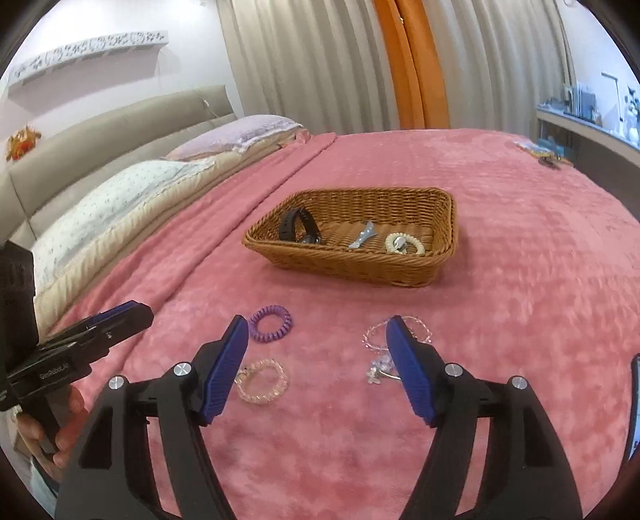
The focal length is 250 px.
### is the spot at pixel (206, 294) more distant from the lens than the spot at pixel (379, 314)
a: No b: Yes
b

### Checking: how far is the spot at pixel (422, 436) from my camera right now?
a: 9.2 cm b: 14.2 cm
b

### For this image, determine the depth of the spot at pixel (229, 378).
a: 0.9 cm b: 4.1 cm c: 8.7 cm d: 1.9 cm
c

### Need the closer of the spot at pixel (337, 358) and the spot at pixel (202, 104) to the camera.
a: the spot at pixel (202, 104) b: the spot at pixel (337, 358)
b

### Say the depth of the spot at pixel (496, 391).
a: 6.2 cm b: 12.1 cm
a

